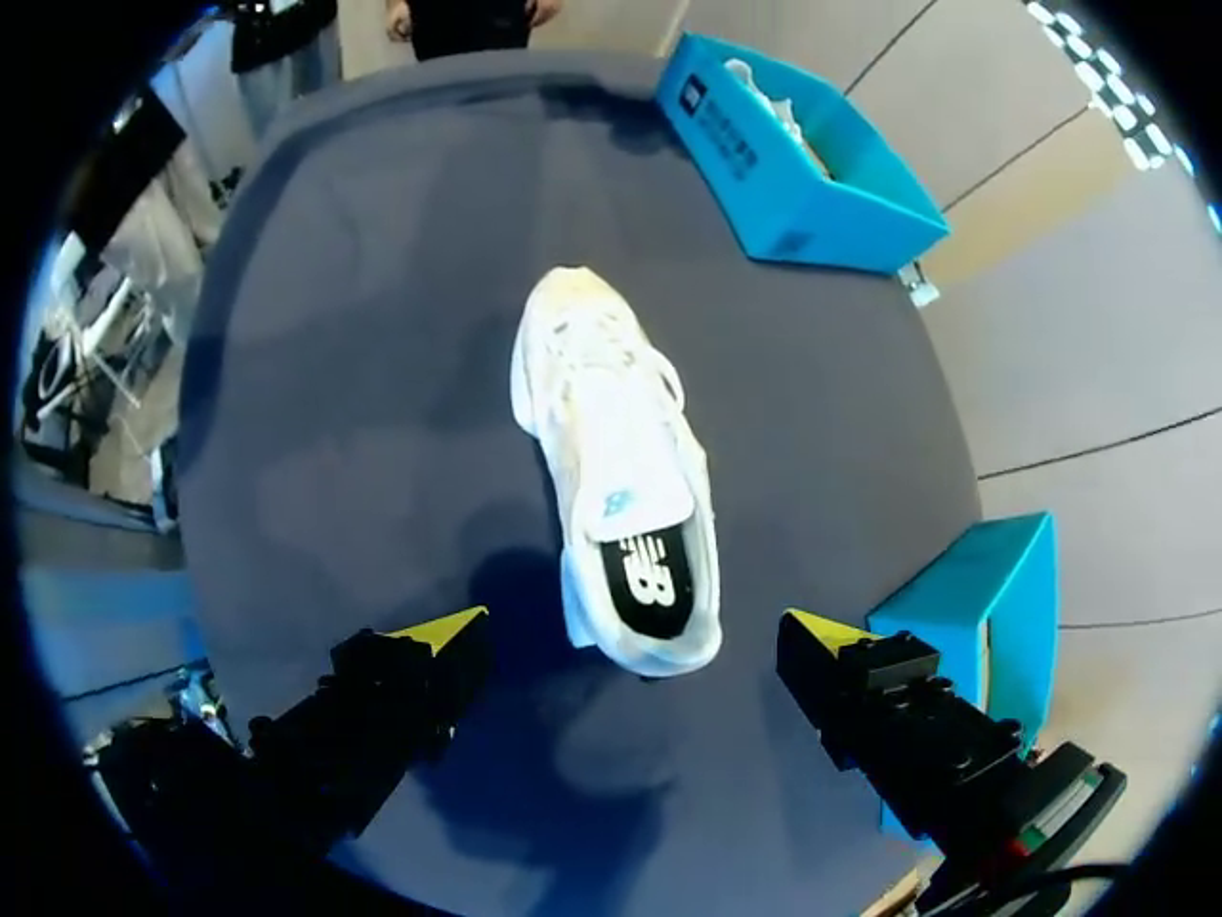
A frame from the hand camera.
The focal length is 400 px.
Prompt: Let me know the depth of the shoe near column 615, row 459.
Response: 20.9 cm.

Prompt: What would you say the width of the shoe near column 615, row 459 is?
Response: 8.6 cm.

